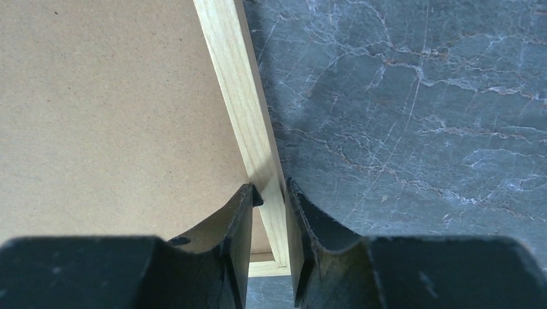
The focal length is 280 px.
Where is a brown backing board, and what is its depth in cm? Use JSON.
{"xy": [122, 164], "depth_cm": 15.9}
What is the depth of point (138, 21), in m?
0.117
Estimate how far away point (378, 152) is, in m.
0.146
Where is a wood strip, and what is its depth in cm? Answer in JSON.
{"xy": [213, 16], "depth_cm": 11.1}
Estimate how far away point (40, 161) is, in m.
0.161
